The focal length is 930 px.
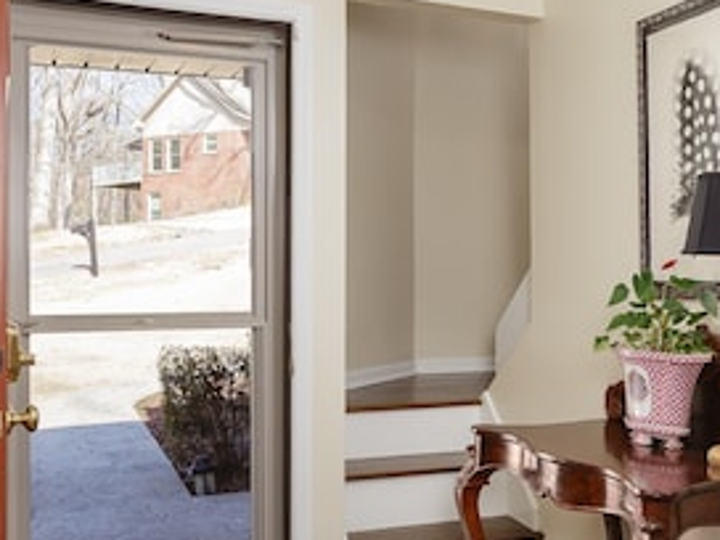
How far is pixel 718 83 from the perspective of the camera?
2560 millimetres

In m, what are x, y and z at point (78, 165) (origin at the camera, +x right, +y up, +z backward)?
(-0.92, 0.35, -3.28)

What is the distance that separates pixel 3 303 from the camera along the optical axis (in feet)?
7.03

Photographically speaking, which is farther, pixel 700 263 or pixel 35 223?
pixel 35 223

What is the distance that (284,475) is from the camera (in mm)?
3431

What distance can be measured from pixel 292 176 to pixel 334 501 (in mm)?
1167

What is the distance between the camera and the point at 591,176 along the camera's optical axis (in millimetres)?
3277

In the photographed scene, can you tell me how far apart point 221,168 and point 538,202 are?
1.23 m

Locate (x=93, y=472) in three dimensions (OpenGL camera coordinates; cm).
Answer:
(-88, -68, -330)

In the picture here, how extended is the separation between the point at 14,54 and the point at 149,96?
43 centimetres

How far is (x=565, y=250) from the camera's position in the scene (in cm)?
346

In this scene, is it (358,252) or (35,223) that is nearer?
(35,223)

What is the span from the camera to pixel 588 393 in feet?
10.6

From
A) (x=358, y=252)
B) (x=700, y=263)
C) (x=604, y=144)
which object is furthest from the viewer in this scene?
(x=358, y=252)

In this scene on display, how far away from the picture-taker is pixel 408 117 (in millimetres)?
5021

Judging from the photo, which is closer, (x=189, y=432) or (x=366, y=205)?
(x=189, y=432)

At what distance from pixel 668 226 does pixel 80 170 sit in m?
1.95

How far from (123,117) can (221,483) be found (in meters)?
1.33

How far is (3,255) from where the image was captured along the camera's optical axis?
7.00 ft

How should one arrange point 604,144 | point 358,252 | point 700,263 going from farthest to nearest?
point 358,252 → point 604,144 → point 700,263

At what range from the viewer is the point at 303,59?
11.0 ft

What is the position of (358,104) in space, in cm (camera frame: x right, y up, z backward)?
(1, 84, -480)

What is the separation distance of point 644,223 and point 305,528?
158 cm
